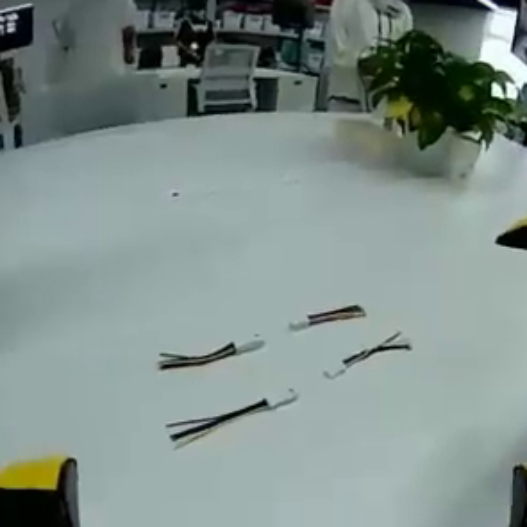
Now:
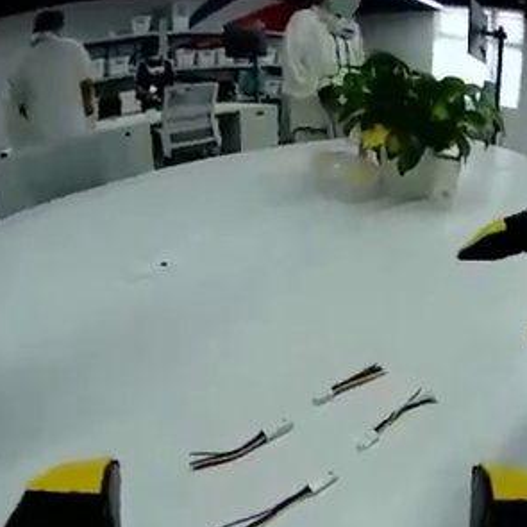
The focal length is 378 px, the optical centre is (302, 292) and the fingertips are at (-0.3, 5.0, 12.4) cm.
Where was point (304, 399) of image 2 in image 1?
[281, 324]
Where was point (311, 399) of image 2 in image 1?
[287, 324]
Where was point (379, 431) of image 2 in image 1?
[348, 364]
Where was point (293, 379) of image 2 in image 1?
[274, 305]
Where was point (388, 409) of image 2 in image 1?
[360, 346]
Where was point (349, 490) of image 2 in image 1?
[307, 410]
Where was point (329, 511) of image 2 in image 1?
[284, 425]
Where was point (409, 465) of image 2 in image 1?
[374, 399]
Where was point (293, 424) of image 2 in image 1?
[264, 342]
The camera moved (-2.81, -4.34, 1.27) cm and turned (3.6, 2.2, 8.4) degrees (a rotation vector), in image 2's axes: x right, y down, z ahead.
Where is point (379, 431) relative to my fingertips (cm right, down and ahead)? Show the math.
In image 1: (348, 364)
Lens distortion: too large to triangulate
Depth by eye ≈ 30.3 cm
Right of the camera ≈ 6.6 cm
Down from the camera ≈ 11.9 cm
From the fingertips = (right, down, depth) - fingertips = (6.6, 11.9, 30.3) - (-0.3, 5.0, 12.4) = (6.9, 6.9, 17.9) cm
Between the fingers? no
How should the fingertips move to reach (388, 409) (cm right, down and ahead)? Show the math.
In image 1: (360, 346)
Lens distortion: too large to triangulate
Depth by eye ≈ 32.3 cm
Right of the camera ≈ 7.7 cm
Down from the camera ≈ 10.6 cm
From the fingertips = (right, down, depth) - fingertips = (7.7, 10.6, 32.3) - (-0.3, 5.0, 12.4) = (8.0, 5.6, 19.9) cm
Between the fingers? no
